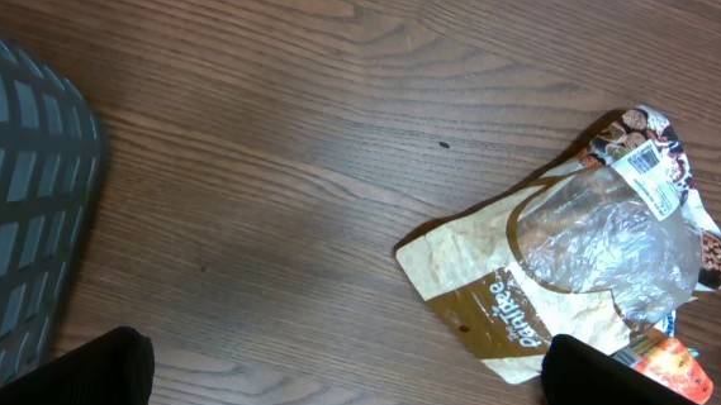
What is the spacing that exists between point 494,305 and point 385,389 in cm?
11.4

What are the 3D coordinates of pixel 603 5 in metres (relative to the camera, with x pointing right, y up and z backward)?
(0.194, 0.158, -0.335)

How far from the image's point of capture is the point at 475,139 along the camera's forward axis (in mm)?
327

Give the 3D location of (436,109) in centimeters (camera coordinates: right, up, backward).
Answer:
(5.8, 7.2, -32.1)

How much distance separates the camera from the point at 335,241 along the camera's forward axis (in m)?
0.316

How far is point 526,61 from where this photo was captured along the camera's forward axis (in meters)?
0.329

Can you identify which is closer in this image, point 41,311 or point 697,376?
point 41,311

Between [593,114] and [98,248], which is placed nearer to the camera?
[98,248]

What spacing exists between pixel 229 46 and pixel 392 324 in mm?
245

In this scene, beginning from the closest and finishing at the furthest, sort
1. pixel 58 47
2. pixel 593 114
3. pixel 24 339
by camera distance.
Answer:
pixel 24 339 → pixel 58 47 → pixel 593 114

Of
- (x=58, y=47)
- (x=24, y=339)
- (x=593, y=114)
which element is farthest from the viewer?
(x=593, y=114)

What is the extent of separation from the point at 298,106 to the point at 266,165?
0.162ft

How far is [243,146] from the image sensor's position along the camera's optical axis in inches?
11.91

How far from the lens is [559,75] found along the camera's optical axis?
0.334m

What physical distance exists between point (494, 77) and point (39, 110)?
11.68 inches

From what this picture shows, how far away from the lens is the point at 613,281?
287 millimetres

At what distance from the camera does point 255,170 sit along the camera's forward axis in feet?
1.000

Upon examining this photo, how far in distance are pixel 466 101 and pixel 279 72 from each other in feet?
0.476

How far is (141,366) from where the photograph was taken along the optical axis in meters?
0.093

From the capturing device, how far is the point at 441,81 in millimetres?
320

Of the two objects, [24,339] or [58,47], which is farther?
[58,47]

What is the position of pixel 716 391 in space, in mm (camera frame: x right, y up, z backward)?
(315, -168, -372)

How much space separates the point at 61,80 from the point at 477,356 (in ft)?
1.122
